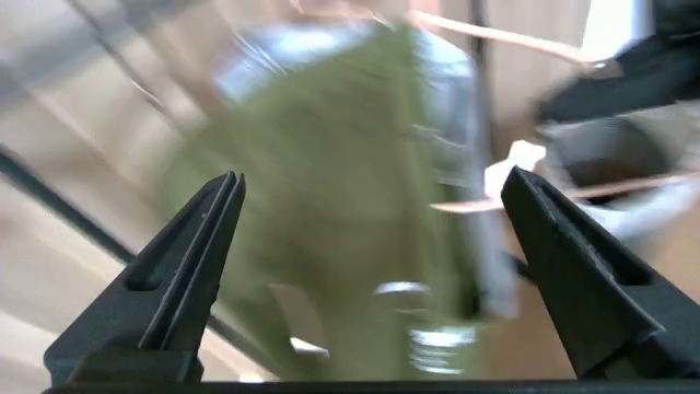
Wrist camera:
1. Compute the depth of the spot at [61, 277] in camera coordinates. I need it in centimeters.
roughly 62.3 cm
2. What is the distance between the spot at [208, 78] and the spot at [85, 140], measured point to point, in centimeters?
roughly 21.9 cm
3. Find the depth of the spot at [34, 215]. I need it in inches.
roughly 21.9 in
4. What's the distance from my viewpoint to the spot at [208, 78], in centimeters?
roughly 62.7 cm
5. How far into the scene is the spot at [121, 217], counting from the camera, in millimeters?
roughly 632 mm
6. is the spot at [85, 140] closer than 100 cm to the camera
yes
